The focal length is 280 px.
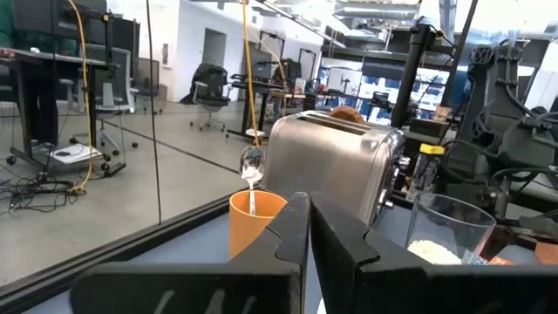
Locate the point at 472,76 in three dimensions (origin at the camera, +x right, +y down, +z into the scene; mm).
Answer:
(397, -173, 580)

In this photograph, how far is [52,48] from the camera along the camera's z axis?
2.076m

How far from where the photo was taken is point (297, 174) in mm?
548

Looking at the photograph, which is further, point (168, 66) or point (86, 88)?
point (168, 66)

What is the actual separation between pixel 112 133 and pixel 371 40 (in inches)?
164.30

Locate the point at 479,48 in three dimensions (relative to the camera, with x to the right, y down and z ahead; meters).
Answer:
(0.409, -0.230, 0.577)

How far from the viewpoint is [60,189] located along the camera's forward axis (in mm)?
2052

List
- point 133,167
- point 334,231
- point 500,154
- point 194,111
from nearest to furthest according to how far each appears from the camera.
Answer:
point 334,231 → point 500,154 → point 133,167 → point 194,111

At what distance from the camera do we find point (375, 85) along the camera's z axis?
448.7cm

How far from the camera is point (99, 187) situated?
7.407ft

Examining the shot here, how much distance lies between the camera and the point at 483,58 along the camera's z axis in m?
0.561

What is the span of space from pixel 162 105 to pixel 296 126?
210.66 inches

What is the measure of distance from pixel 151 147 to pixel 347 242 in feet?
12.113

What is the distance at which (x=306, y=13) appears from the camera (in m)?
4.828

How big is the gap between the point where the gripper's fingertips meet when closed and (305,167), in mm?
431

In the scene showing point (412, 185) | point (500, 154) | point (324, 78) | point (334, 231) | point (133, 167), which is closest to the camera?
point (334, 231)

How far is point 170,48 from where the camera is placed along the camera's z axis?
5062 millimetres

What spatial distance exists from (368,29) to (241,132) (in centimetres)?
273.0

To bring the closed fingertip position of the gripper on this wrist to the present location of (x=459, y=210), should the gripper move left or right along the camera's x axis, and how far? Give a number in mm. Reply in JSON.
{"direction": "right", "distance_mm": 218}

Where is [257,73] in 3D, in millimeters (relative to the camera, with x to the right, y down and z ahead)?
(-368, -1333, 4373)

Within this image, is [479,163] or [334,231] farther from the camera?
[479,163]

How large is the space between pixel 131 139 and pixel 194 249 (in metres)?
3.643

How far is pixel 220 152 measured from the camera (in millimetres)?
3700

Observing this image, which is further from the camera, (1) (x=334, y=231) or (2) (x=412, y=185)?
(2) (x=412, y=185)

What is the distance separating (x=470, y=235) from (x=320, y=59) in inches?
192.58

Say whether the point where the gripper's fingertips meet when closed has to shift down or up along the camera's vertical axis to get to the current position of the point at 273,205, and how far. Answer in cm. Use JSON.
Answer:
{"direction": "down", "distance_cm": 4.5}

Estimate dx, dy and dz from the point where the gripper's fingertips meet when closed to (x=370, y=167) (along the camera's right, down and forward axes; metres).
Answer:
(0.143, -0.007, 0.374)
